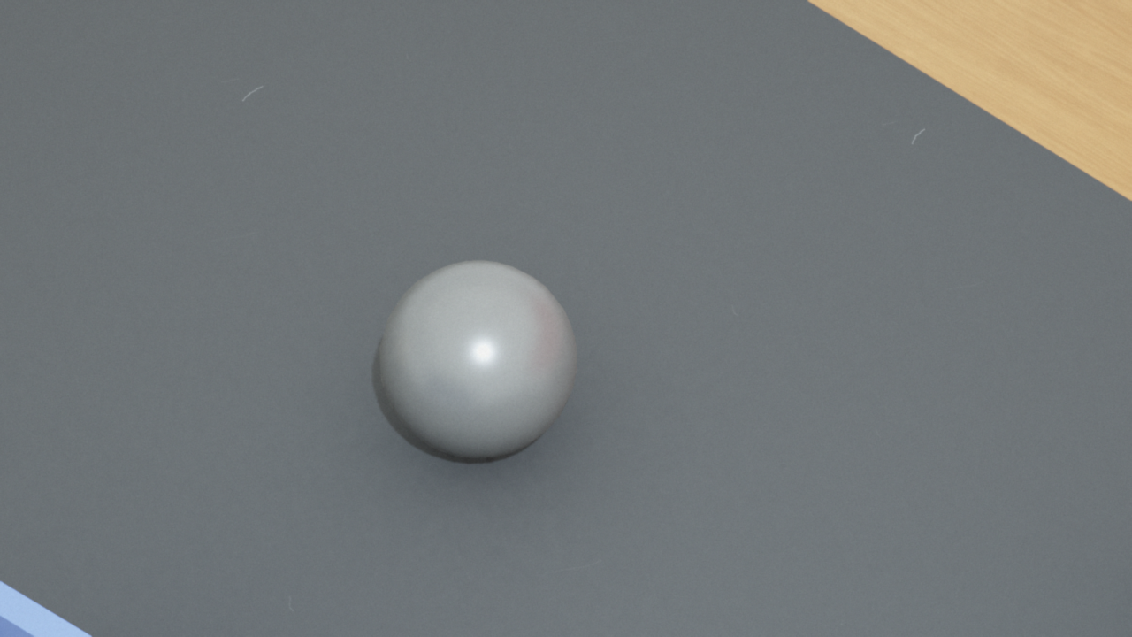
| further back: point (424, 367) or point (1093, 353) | point (1093, 353) |
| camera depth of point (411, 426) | 44.1 centimeters |
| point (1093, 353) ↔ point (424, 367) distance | 21.9 centimeters |
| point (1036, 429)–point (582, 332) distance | 14.3 centimeters |
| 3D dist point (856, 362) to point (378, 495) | 15.6 centimeters |
